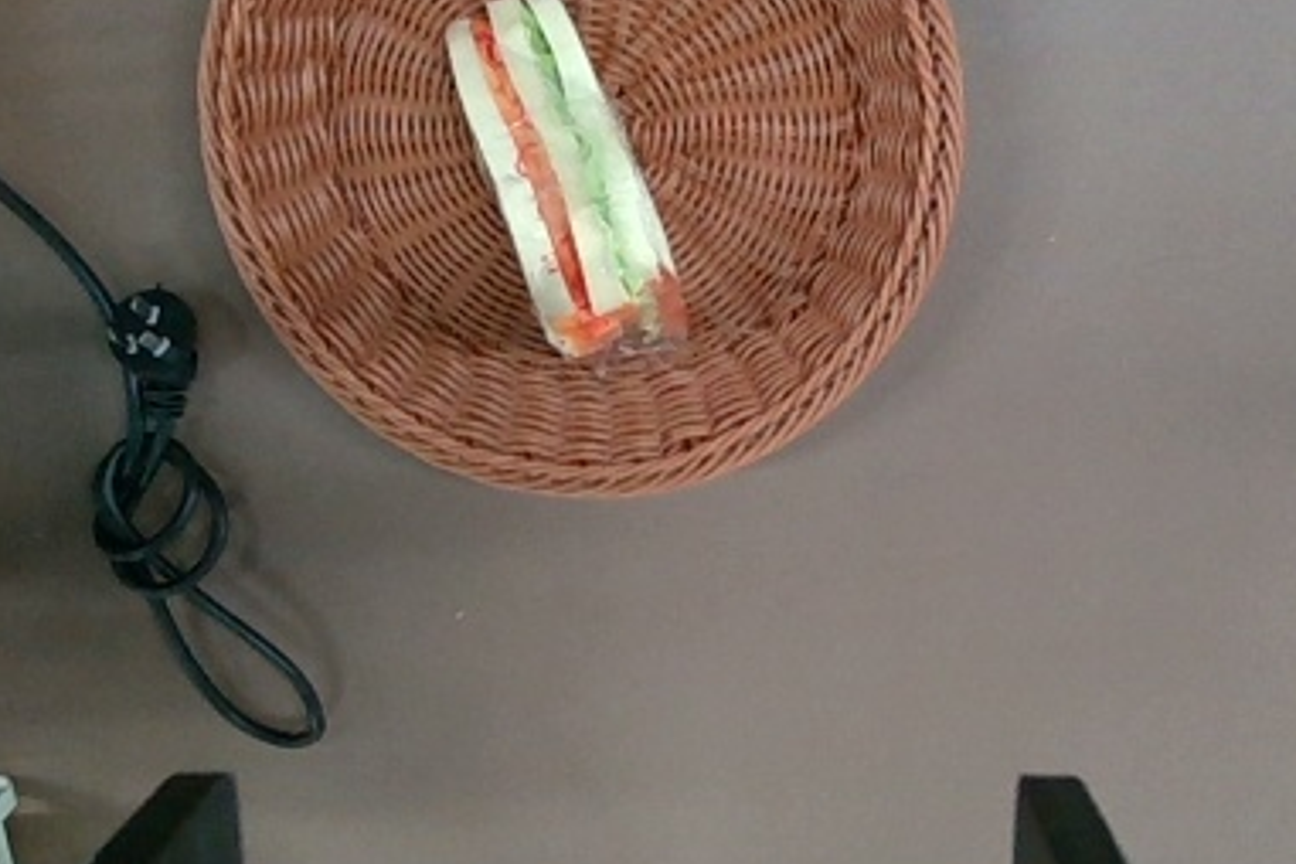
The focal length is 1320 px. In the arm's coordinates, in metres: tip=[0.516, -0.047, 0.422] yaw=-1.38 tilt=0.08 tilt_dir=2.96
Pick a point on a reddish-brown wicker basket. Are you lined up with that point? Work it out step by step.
Reddish-brown wicker basket: at (797, 52)
Where the gripper would land: (731, 266)
Offset right in the image: about 0.028 m
Offset up in the image: about 0.088 m
Image right, in the arm's axes = (cos(yaw), sin(yaw)) = (cos(-1.38), sin(-1.38)) = (0.190, -0.982)
Image up, in the arm's axes = (-sin(yaw), cos(yaw)) = (0.982, 0.190)
Move = offset right * image right + offset up * image up = 0.028 * (0.190, -0.982) + 0.088 * (0.982, 0.190) = (0.092, -0.011) m
Goal = tip + move = (0.516, -0.047) + (0.092, -0.011) = (0.608, -0.058) m
Length of the move = sqrt(0.092^2 + (-0.011)^2) = 0.093 m
Lined up (within 0.02 m)? 0.093 >= 0.02, so no
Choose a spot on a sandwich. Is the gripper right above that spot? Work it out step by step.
Sandwich: at (566, 175)
Where the gripper would land: (731, 266)
Offset right in the image: about -0.056 m
Offset up in the image: about 0.047 m
Image right, in the arm's axes = (cos(yaw), sin(yaw)) = (cos(-1.38), sin(-1.38)) = (0.190, -0.982)
Image up, in the arm's axes = (-sin(yaw), cos(yaw)) = (0.982, 0.190)
Move = offset right * image right + offset up * image up = -0.056 * (0.190, -0.982) + 0.047 * (0.982, 0.190) = (0.036, 0.064) m
Goal = tip + move = (0.516, -0.047) + (0.036, 0.064) = (0.552, 0.017) m
Length of the move = sqrt(0.036^2 + 0.064^2) = 0.073 m
Lined up (within 0.02 m)? 0.073 >= 0.02, so no
